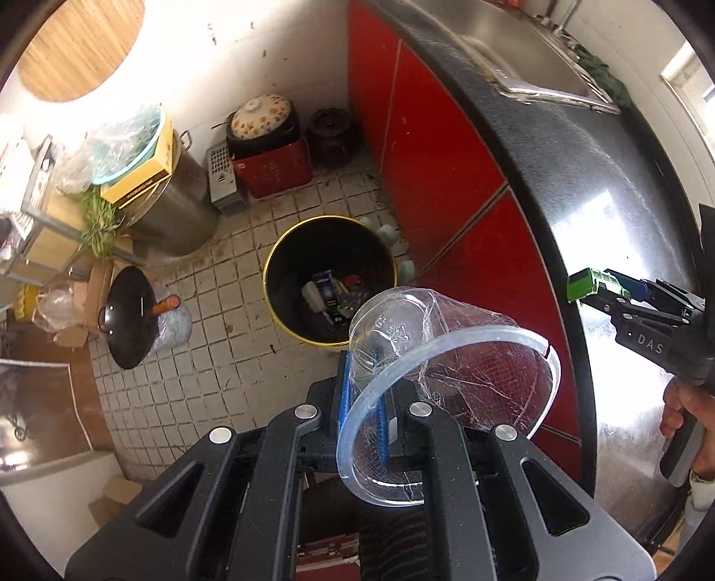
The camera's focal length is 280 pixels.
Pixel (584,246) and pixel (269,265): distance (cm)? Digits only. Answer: 49.3
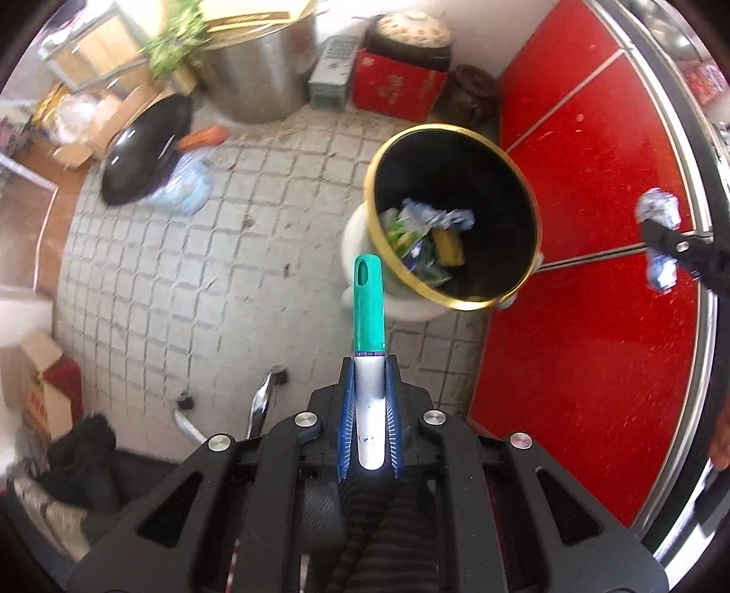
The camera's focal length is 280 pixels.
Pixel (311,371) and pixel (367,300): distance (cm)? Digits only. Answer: 69.8
